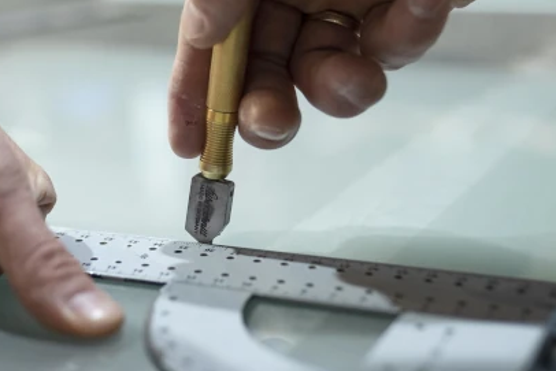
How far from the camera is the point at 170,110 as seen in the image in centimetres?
66

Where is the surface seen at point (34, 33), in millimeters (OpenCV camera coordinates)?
(-250, -156, 1181)

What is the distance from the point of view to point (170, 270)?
564 mm

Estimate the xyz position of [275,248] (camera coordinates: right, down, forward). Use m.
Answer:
(0.00, 0.03, 0.63)

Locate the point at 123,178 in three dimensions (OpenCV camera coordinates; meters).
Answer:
(-0.10, 0.00, 0.75)

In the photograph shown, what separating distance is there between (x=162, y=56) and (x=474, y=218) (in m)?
0.47

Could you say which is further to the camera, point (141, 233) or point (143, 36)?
point (143, 36)

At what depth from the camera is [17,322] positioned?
523mm

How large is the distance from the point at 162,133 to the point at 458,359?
1.45 feet

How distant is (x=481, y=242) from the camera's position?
638 millimetres

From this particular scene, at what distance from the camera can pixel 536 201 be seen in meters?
0.70

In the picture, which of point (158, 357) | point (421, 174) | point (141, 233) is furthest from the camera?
point (421, 174)

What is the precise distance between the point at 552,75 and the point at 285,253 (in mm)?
474

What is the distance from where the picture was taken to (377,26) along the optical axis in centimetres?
69

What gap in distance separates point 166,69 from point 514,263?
0.50m

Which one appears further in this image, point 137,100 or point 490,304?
point 137,100

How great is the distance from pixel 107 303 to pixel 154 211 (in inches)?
7.2

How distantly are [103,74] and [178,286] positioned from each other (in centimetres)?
52

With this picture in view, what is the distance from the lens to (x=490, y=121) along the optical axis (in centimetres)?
87

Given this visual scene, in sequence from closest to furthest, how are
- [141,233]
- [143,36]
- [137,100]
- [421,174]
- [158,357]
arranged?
1. [158,357]
2. [141,233]
3. [421,174]
4. [137,100]
5. [143,36]

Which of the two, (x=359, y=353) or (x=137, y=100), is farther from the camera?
(x=137, y=100)

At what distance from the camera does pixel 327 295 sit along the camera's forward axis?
532 millimetres

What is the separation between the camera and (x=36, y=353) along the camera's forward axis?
0.50 m
